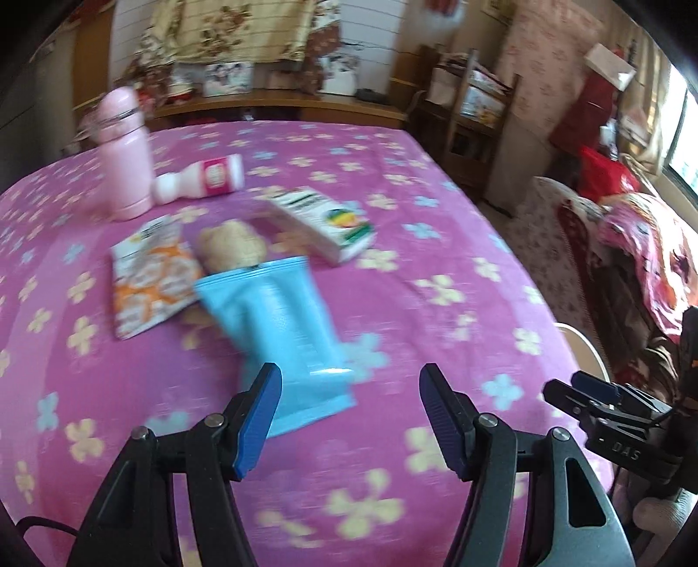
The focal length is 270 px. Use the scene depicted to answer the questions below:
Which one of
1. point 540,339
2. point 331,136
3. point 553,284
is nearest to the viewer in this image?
point 540,339

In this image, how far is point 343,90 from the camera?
1200mm

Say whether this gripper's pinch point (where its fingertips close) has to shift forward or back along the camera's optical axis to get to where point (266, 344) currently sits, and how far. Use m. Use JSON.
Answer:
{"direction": "forward", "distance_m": 0.025}

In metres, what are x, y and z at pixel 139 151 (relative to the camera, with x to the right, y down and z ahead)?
(-0.239, -0.170, 0.202)

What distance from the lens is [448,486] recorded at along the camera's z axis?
141 millimetres

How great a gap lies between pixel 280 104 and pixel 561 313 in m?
1.454

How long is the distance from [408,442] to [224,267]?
0.183m

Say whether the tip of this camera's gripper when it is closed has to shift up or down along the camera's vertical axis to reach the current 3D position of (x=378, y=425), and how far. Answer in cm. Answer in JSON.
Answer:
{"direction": "down", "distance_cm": 5.0}

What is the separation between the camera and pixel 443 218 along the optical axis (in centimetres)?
35.9

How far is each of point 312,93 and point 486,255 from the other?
1.366 m

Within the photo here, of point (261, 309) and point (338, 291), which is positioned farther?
point (338, 291)

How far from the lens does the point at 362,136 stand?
0.548 meters

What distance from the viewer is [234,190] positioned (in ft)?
0.972

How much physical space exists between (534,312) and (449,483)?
235 mm

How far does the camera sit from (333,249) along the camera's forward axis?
24.1 centimetres

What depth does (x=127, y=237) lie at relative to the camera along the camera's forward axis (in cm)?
22.6

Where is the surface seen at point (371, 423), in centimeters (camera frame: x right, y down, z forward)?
(1.6, 8.3, 16.6)

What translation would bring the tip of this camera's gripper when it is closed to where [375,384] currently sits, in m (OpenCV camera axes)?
(0.020, 0.026, 0.054)

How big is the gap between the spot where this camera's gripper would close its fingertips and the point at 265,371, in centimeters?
4.2

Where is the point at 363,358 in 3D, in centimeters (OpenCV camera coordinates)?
(1.1, 4.4, 19.6)

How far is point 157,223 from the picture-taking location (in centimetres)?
21.9

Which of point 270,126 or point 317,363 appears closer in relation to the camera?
point 317,363

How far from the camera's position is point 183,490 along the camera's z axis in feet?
0.359

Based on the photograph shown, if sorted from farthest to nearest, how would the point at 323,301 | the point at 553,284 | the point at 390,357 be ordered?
the point at 553,284
the point at 323,301
the point at 390,357

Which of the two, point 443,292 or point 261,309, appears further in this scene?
point 443,292

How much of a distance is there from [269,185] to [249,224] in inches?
3.76

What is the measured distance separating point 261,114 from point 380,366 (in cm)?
144.4
